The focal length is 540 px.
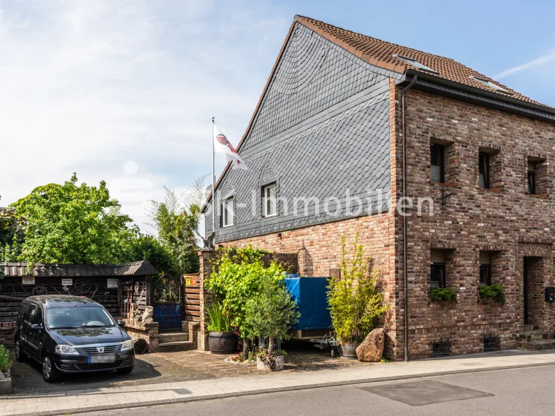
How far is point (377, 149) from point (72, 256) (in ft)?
36.9

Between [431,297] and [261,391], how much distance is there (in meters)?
6.15

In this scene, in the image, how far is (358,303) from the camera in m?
13.7

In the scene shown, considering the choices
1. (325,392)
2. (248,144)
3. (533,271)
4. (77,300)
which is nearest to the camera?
(325,392)

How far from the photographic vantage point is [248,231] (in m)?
21.3

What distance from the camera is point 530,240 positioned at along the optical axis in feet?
54.2

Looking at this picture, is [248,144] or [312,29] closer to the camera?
[312,29]

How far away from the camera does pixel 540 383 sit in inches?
420

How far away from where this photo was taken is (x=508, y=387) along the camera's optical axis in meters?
10.4

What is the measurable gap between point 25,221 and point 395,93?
1508 cm

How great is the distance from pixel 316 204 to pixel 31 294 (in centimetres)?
906

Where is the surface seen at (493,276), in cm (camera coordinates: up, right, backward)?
(-203, 635, -1587)

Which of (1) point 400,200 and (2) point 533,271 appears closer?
(1) point 400,200

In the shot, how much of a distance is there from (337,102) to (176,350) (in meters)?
8.79

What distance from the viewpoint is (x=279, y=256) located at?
17281 mm

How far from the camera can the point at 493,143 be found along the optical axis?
16.0 meters

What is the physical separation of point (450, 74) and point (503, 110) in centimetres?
203

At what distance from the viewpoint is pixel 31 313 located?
12.6 m

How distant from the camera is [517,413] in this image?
836cm

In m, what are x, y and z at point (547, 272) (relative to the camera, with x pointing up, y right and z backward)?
(-2.04, 8.52, -17.01)

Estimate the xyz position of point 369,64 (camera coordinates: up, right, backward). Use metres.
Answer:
(4.06, 2.59, -15.25)

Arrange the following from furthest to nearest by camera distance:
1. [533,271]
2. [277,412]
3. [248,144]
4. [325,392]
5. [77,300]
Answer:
[248,144]
[533,271]
[77,300]
[325,392]
[277,412]

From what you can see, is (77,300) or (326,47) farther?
(326,47)
